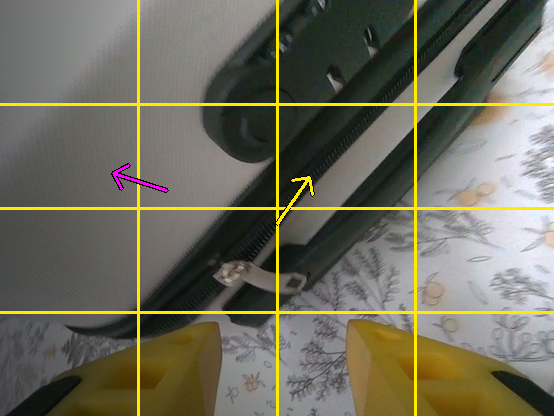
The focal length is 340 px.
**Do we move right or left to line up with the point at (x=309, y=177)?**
Right, that's it.

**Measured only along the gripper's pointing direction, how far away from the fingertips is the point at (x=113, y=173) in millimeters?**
24 mm more.

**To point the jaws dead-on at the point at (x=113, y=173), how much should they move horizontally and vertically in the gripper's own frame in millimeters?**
Roughly 49 mm to the left and 39 mm up.

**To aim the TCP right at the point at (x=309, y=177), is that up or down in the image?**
Up, as the camera sees it.

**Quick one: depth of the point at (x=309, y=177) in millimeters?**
Close to 127 mm.

